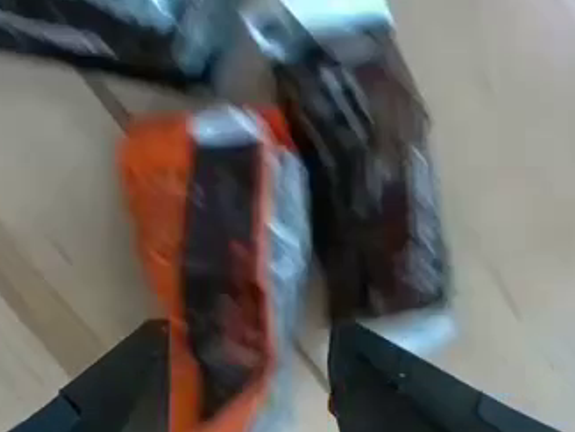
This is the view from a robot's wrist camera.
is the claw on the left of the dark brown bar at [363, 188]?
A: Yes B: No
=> A
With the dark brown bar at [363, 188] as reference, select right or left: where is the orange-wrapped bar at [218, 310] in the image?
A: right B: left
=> B
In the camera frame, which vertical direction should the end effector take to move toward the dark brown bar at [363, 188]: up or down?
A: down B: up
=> B
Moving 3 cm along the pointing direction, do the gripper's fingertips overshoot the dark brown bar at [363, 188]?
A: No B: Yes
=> B
